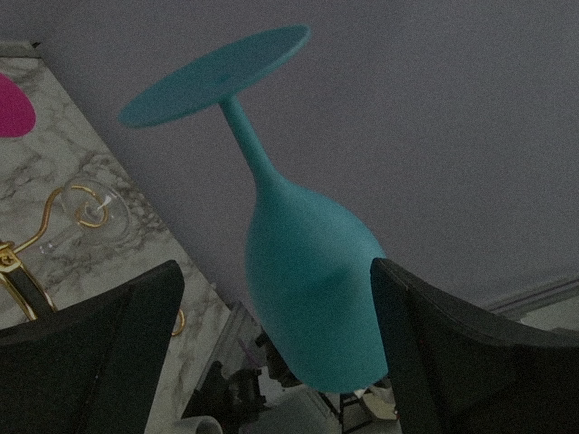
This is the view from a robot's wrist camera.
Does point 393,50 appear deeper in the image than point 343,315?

yep

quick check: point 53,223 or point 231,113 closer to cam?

point 231,113

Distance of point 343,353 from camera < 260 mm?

yep

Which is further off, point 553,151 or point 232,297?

point 232,297

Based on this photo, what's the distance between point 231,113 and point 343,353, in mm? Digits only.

123

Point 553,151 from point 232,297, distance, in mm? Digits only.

803

